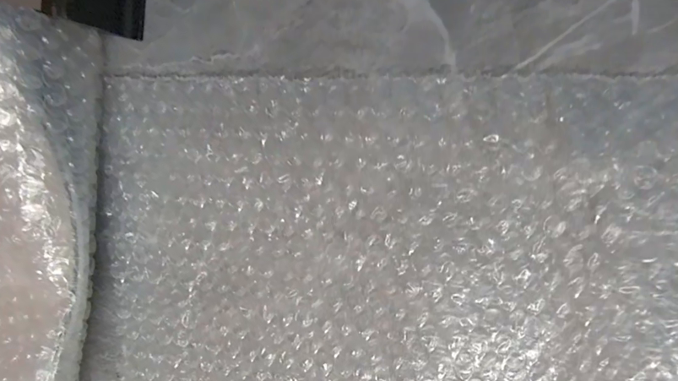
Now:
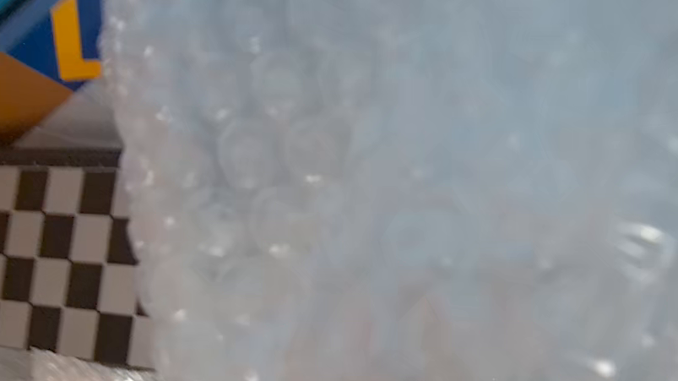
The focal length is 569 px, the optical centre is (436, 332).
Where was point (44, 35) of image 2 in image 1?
out of view
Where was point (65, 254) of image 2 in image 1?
out of view
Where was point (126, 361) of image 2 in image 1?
out of view
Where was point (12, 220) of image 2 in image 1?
out of view
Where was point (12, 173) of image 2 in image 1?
out of view
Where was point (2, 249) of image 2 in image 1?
out of view
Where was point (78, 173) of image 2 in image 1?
out of view
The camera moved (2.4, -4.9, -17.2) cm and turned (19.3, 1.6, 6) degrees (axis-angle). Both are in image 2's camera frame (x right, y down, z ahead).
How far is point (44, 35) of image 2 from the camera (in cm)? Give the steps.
In image 1: out of view, so can't triangulate
Estimated depth ≈ 48.3 cm
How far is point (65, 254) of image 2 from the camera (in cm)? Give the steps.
In image 1: out of view, so can't triangulate
Estimated depth ≈ 46.6 cm
